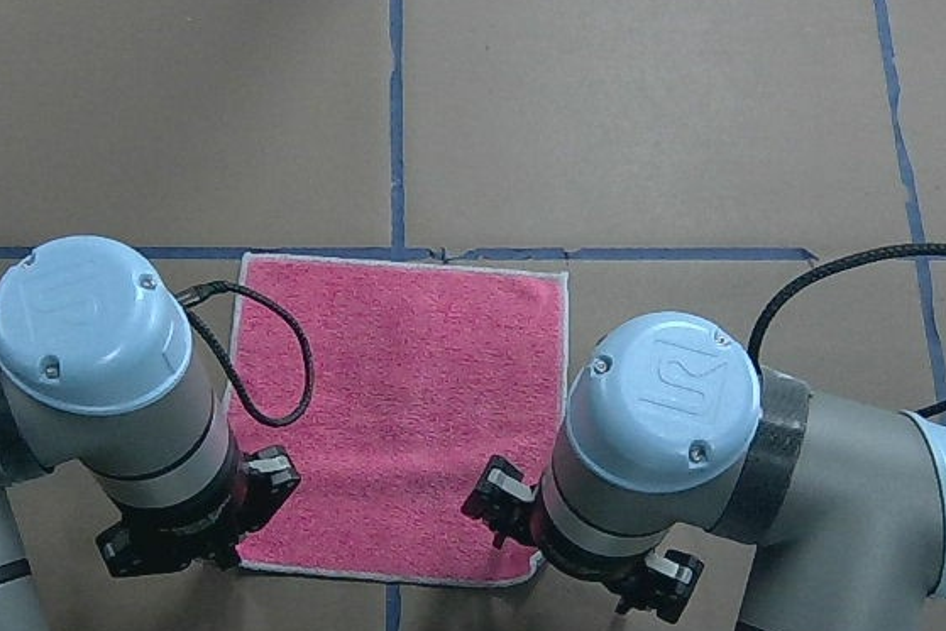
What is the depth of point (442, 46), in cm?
96.7
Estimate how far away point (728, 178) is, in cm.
92.8
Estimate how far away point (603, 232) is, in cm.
90.1
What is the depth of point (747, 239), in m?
0.90
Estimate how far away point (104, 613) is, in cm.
79.7
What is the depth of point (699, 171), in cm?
92.9
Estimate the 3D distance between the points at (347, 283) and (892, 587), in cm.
49.1
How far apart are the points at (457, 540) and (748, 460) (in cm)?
33.7
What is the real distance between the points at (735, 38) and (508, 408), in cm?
38.0
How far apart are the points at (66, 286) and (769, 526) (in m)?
0.32
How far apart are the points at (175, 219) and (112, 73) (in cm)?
14.4
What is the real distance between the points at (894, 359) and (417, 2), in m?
0.47
